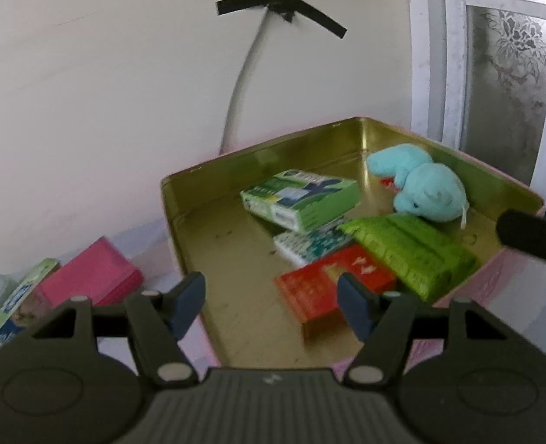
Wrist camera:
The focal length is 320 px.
Q1. Find which of the spot at (258, 345) and the spot at (506, 161) lies farther from the camera. Answer in a sentence.
A1. Comparing how far the spot at (258, 345) and the spot at (506, 161) are from the camera, the farther is the spot at (506, 161).

Q2. am i right that the spot at (260, 346) is further from camera than the spot at (434, 426)
(yes/no)
A2. yes

Q3. Which is closer to the camera if you compare the spot at (38, 427) and the spot at (478, 203)? Answer in a sentence.
A3. Of the spot at (38, 427) and the spot at (478, 203), the lower depth value goes to the spot at (38, 427).

Q4. Along the viewing direction, how far away is the spot at (253, 314)? In cm, please. Answer in a sentence.
A4. The range from the camera to the spot at (253, 314) is 27.1 cm.

Q5. Give me the direct distance from the spot at (434, 426) to the spot at (478, 203). In cm, please. Answer in a sentence.
A5. The actual distance between the spot at (434, 426) and the spot at (478, 203) is close to 33.2 cm.

